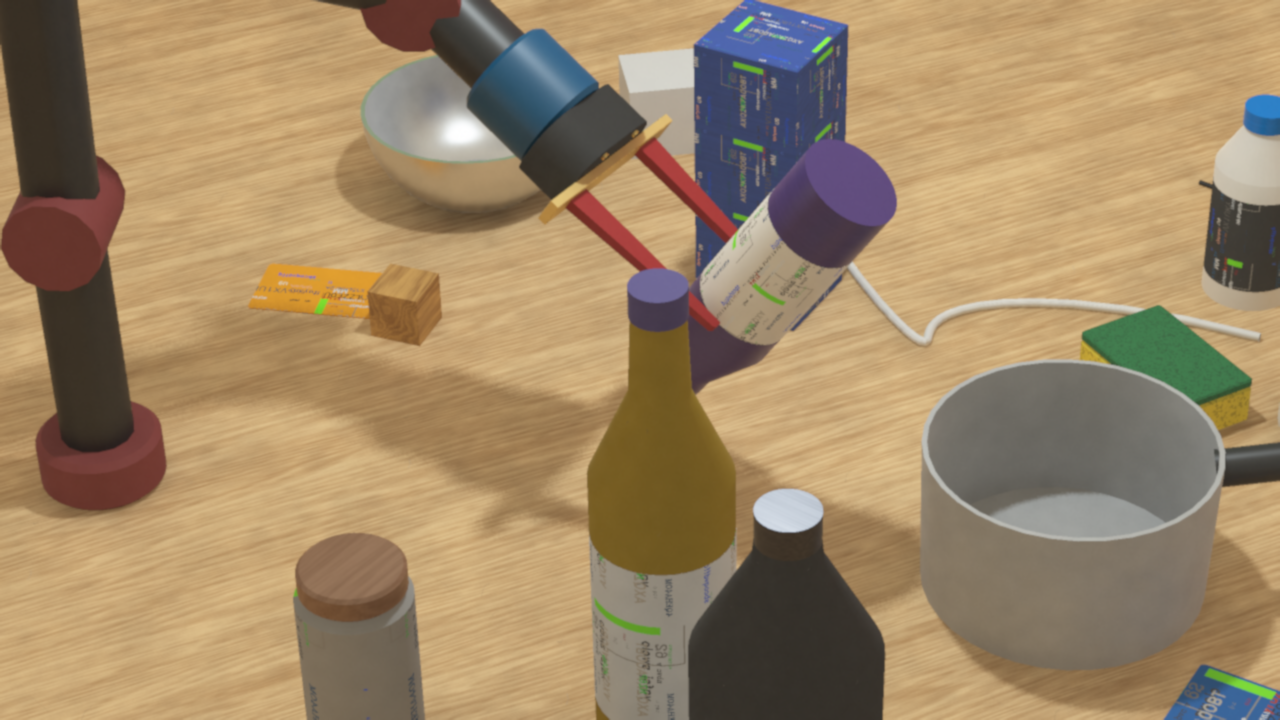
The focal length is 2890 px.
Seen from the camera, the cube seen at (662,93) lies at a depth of 2.05 m.
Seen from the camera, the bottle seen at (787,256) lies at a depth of 1.60 m.
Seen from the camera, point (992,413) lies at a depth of 1.71 m.
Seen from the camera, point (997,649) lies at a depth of 1.63 m.
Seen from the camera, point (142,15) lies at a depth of 2.26 m.
